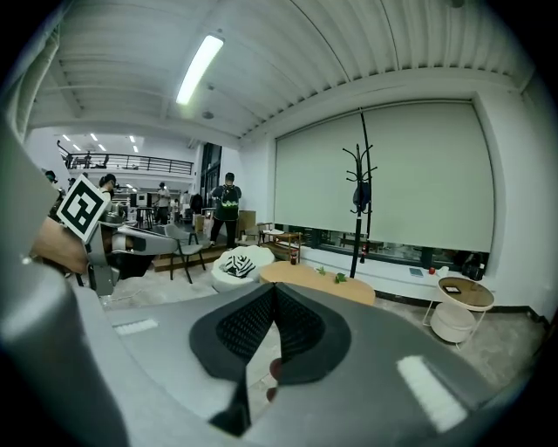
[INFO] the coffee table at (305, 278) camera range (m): 1.03
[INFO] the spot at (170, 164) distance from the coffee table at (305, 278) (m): 7.58
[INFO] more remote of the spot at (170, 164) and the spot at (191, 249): spot at (170, 164)
